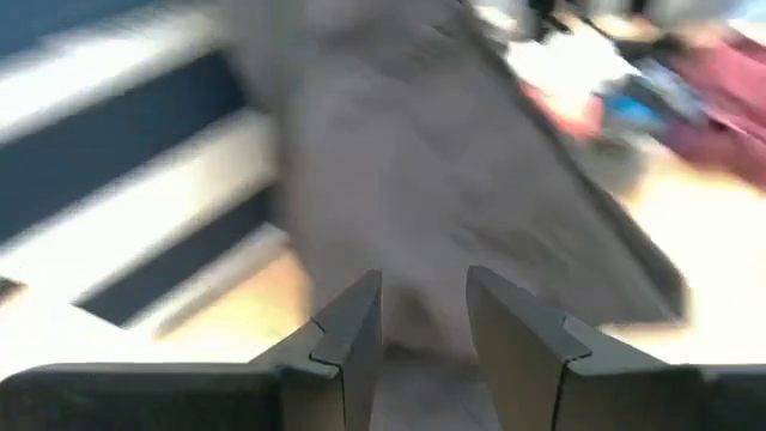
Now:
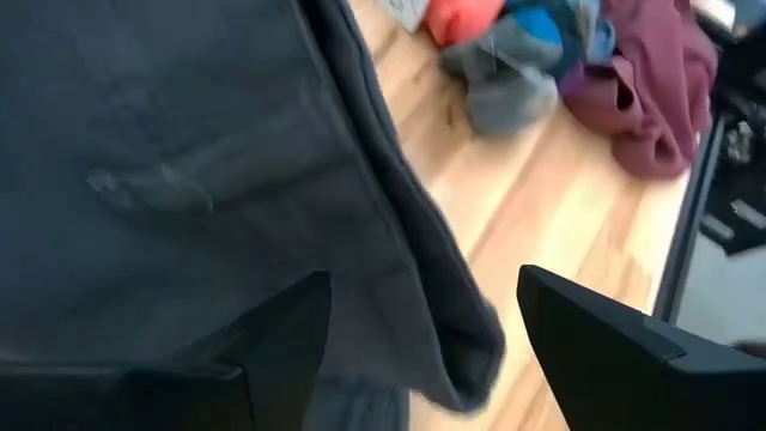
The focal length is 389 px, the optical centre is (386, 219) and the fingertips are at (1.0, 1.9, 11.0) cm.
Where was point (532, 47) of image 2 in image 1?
[631, 126]
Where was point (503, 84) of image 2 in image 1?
[610, 157]
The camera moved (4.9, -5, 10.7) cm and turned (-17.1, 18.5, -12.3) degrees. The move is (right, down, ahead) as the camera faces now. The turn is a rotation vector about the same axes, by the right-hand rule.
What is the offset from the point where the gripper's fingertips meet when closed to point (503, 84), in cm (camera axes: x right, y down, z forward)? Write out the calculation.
Same point in image 1: (610, 157)
Lens distortion: too large to triangulate
Depth ≈ 29.6 cm
Right of the camera = (x - centre x) × depth / focal length = (503 - 386) × 29.6 / 389 = 8.9 cm
Down from the camera = (y - centre y) × depth / focal length = (84 - 219) × 29.6 / 389 = -10.3 cm
From the fingertips = (right, down, depth) - fingertips = (8.9, -10.3, 29.6) - (1.0, 1.9, 11.0) = (7.9, -12.2, 18.6) cm
Is that point where the fingertips would close? no
